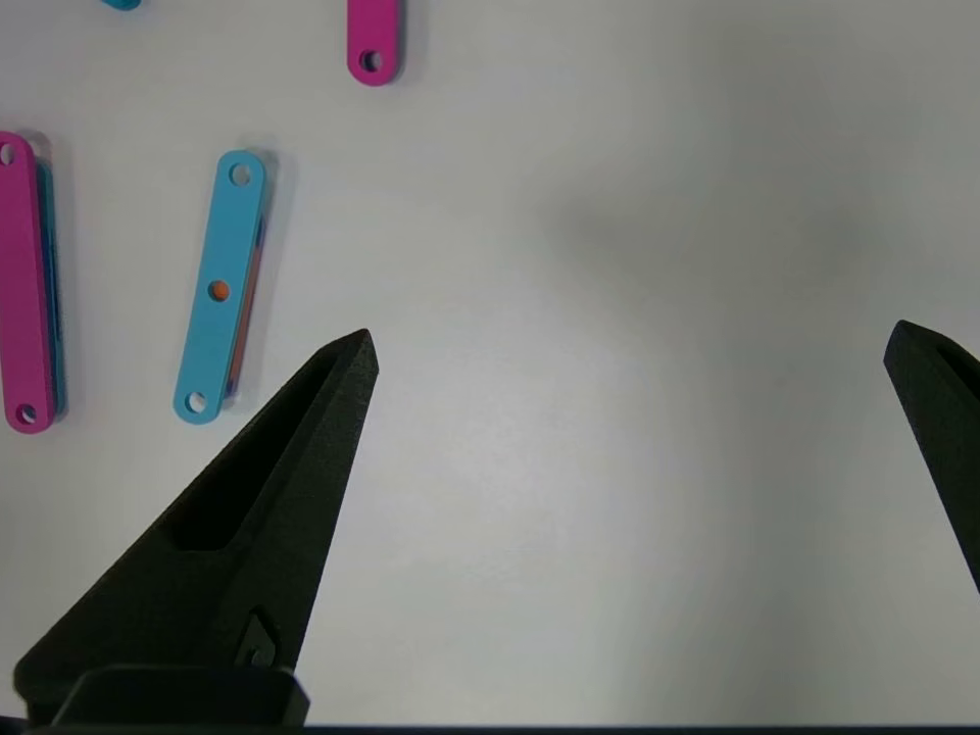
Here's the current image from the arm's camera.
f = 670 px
For an arm entering from the right edge of the camera's view, which of the pink strip at (6, 177) or the blue strip at (237, 197) is first in line? Return JSON.

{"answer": "the blue strip"}

In a mirror-image copy of this picture, where would the blue strip at (237, 197) be relative to the pink strip at (6, 177): left or right? Return JSON.

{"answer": "left"}

